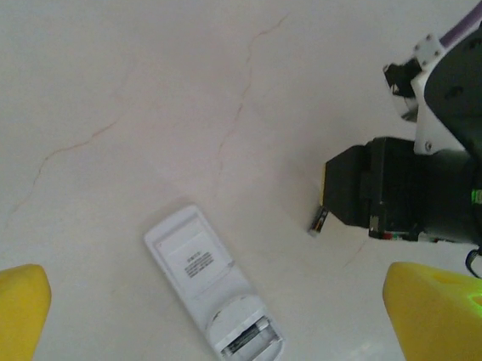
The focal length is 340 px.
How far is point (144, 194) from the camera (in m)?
0.298
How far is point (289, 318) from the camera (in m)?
0.290
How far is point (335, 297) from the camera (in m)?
0.301
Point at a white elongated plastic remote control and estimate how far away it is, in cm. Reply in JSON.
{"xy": [225, 307], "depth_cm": 26.5}
